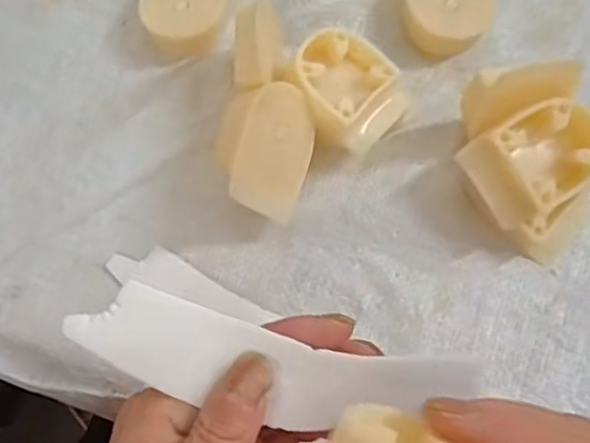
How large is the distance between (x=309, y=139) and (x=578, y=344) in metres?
0.166

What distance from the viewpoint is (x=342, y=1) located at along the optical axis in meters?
0.389

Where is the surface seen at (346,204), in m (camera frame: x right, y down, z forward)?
(0.026, -0.009, 0.357)

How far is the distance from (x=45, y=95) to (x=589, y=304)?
313mm

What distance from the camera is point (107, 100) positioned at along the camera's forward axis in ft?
1.210

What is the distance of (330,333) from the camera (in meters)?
0.218

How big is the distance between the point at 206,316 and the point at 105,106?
196mm

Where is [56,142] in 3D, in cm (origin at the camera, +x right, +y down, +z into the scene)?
(-13.5, -4.5, 35.7)

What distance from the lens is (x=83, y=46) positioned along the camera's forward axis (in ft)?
1.252

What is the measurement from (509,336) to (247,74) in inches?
7.24

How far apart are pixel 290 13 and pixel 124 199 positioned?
145mm

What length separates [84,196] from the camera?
0.344 metres

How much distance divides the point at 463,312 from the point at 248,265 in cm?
11.1

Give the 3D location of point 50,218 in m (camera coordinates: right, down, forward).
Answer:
(-0.131, -0.002, 0.340)

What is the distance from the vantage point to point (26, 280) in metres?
0.332

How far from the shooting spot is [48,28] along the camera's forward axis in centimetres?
38.1

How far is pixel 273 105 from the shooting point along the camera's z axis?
1.046 feet

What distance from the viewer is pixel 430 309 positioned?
344mm
